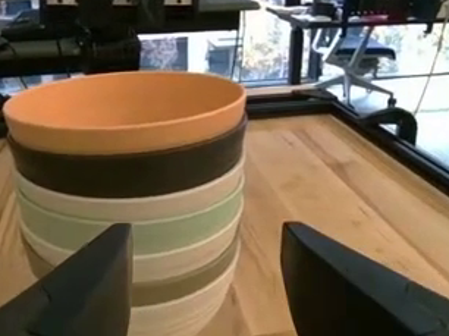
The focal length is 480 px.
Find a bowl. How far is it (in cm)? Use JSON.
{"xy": [118, 113], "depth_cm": 36.4}
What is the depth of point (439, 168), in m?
0.576
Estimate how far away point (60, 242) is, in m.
0.268
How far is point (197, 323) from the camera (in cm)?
30.5
